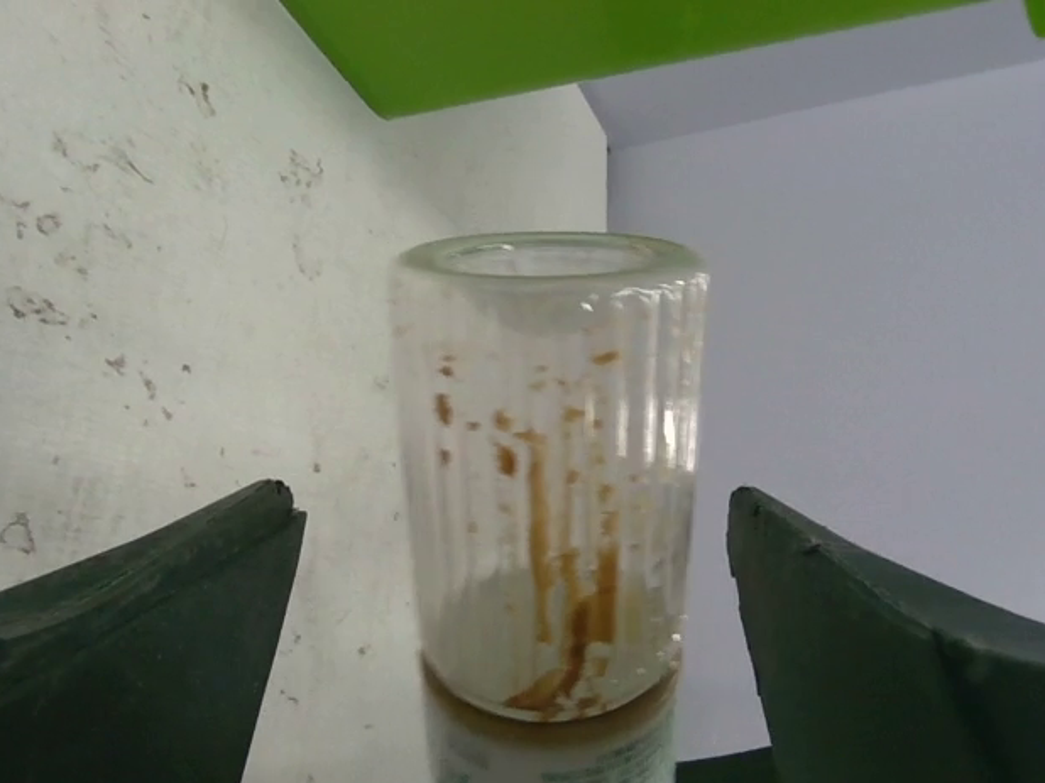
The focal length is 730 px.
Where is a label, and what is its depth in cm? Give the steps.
Pixel: (594, 765)
Opposite edges: (430, 748), (672, 748)
Span in pixels = 672 - 430 = 242 px
True span ≈ 4.6 cm
Distance = focal length × true span / span in pixels = 730 × 4.6 / 242 = 13.9 cm
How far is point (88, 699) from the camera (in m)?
0.08
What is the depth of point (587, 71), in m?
0.41
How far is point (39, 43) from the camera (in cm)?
26.5
